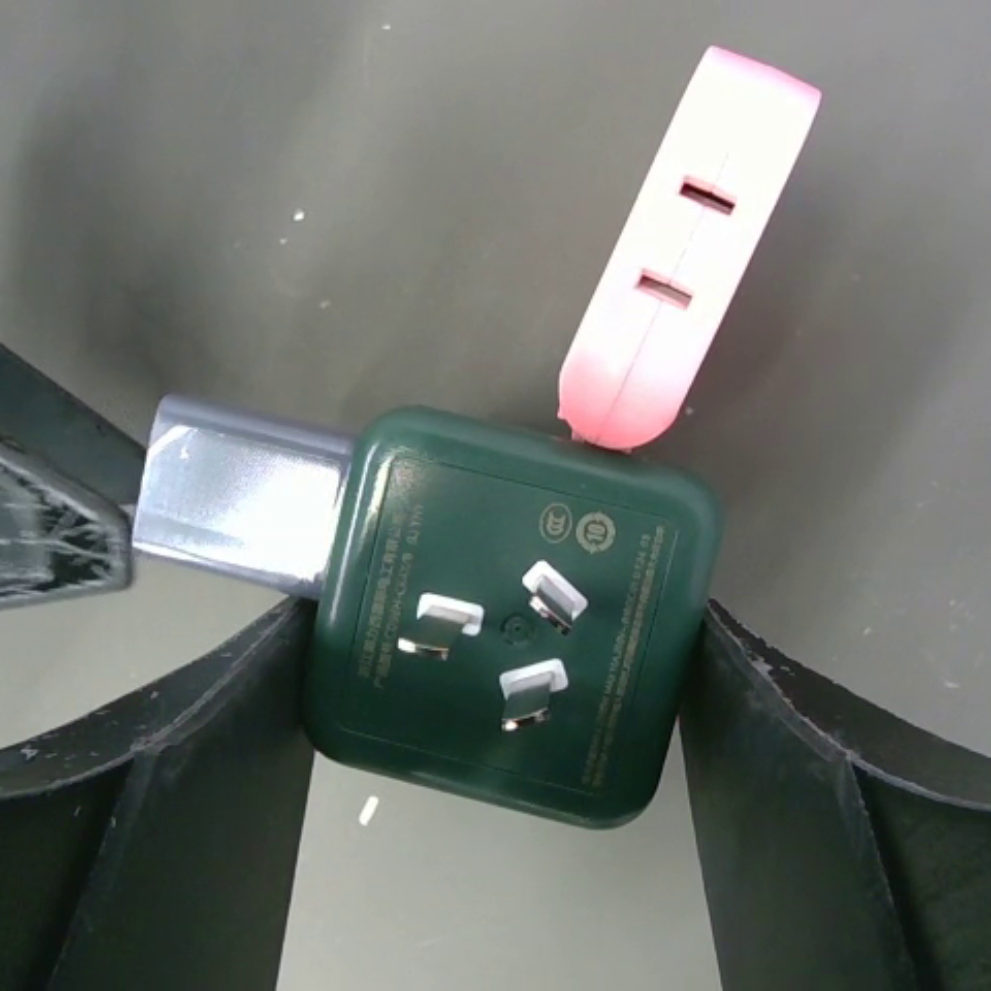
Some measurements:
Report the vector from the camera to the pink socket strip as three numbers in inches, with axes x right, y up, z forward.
(1.1, 1.9, 4.2)
